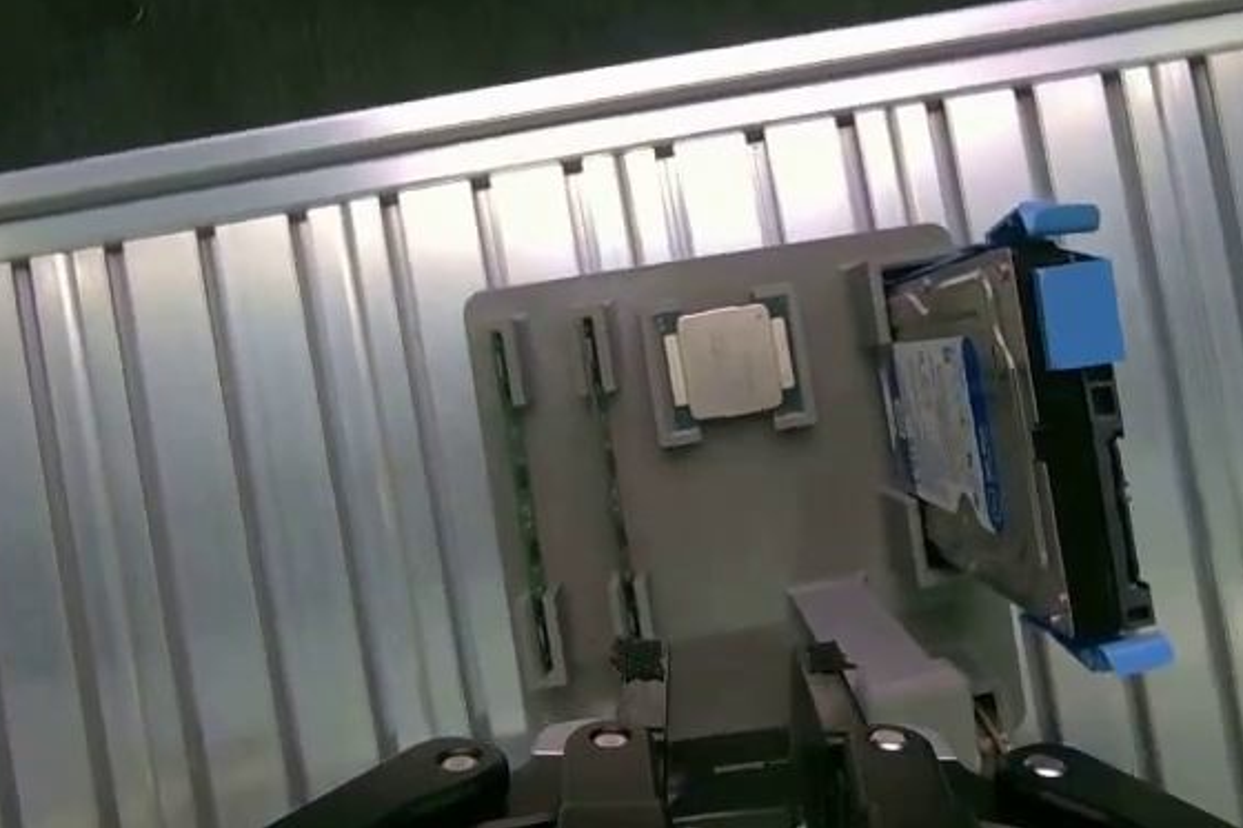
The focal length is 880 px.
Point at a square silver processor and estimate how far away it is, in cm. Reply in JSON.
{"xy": [726, 356], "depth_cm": 35.3}
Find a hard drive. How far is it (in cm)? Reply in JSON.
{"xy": [1008, 342], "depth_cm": 23.0}
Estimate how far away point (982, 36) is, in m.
0.381
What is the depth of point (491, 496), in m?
0.364
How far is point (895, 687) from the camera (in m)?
0.230
